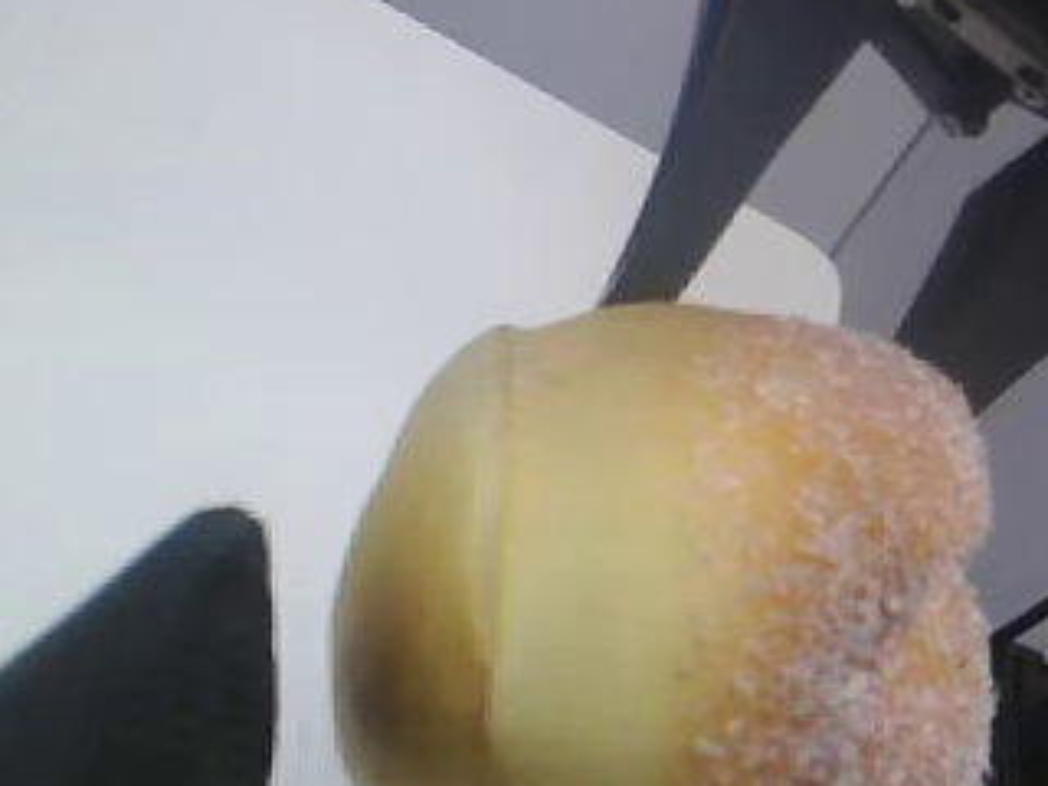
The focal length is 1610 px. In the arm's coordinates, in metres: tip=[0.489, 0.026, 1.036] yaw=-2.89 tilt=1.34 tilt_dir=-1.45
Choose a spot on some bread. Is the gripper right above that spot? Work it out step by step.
Bread: pixel (663, 633)
Where the gripper would land: (715, 619)
Gap right in the image ≈ -0.008 m
Gap up in the image ≈ -0.010 m
Image right, in the arm's axes = (cos(yaw), sin(yaw)) = (cos(-2.89), sin(-2.89)) = (-0.969, -0.249)
Image up, in the arm's axes = (-sin(yaw), cos(yaw)) = (0.249, -0.969)
Move = gap right × image right + gap up × image up = -0.008 × (-0.969, -0.249) + (-0.010) × (0.249, -0.969) = (0.005, 0.012) m
Goal = tip + move = (0.489, 0.026) + (0.005, 0.012) = (0.494, 0.038) m
Distance to move = √(0.005² + 0.012²) = 0.013 m
Lined up (within 0.02 m)? 0.013 < 0.02, so yes
